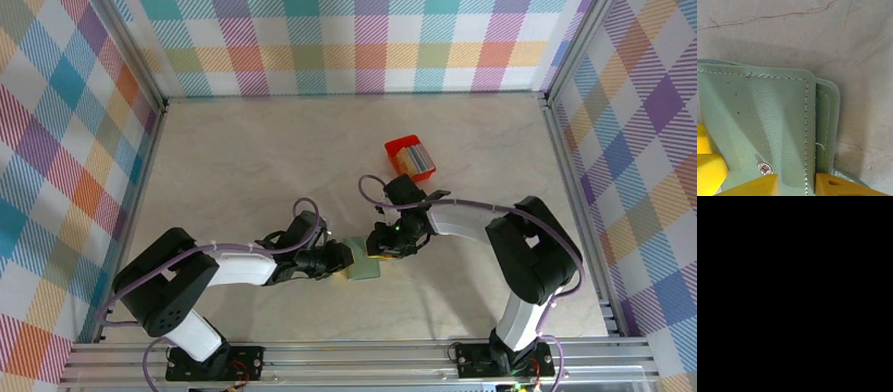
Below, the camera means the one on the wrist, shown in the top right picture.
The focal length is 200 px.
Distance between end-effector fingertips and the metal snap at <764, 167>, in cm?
around 1.8 centimetres
